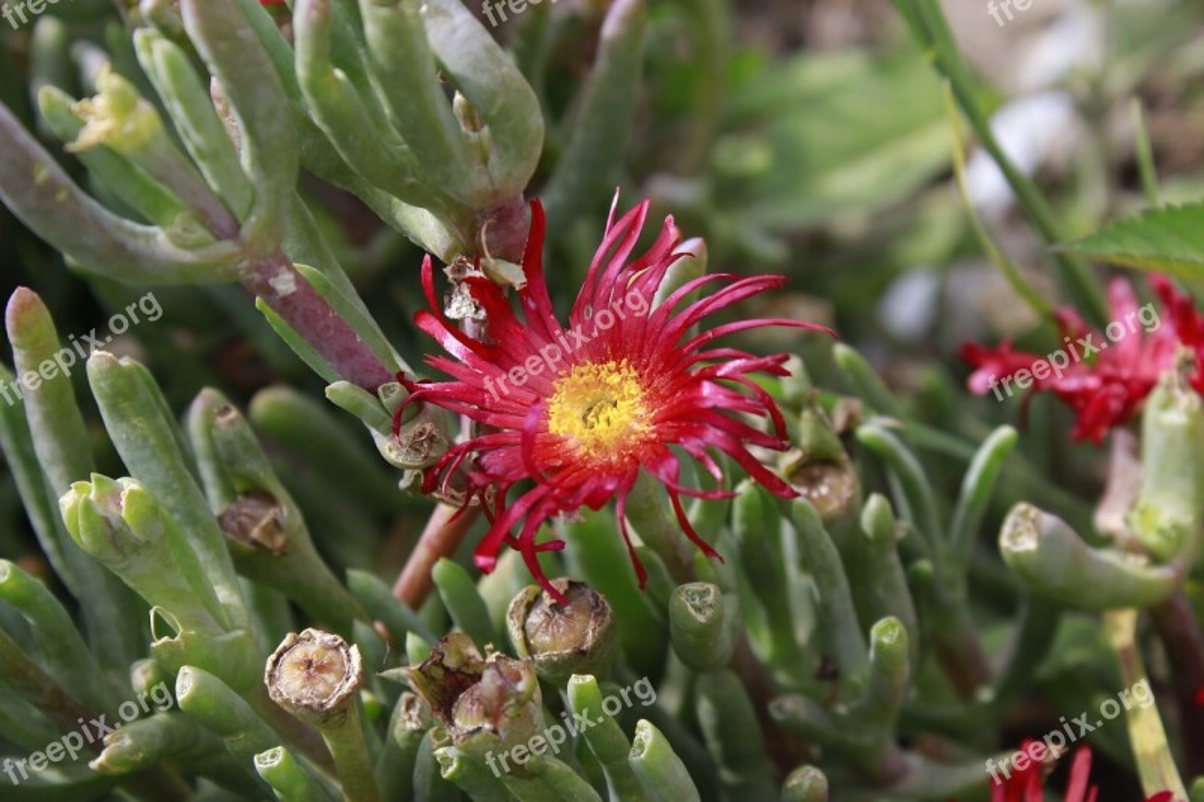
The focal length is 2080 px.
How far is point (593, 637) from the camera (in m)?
0.19
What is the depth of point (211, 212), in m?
0.18
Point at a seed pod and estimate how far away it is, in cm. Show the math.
Location: (562, 629)
Opposite edges: (507, 611), (613, 646)
Span in pixels = sqrt((613 - 507)**2 + (646 - 611)**2) = 112 px
True span ~ 1.0 cm
Depth = focal length * true span / span in pixels = 2080 * 1.0 / 112 = 18.6 cm
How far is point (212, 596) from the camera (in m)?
0.20
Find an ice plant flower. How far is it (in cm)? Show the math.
Location: (596, 390)
Opposite edges: (395, 429), (822, 327)
Span in pixels = sqrt((822 - 395)**2 + (429 - 327)**2) = 439 px
True span ~ 4.0 cm
Depth = focal length * true span / span in pixels = 2080 * 4.0 / 439 = 19.0 cm
